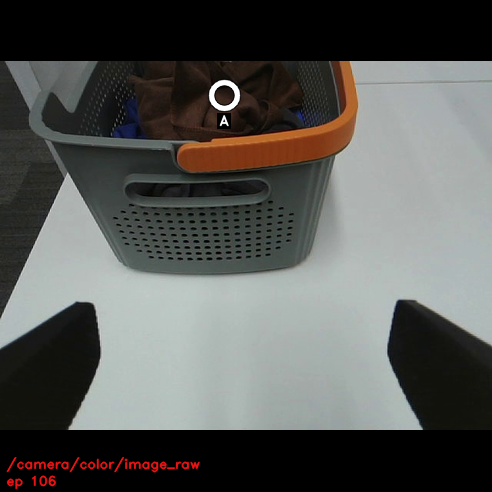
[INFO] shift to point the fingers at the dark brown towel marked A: left by 1.9 cm, up by 6.0 cm
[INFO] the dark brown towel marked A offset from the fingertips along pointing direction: 38.6 cm
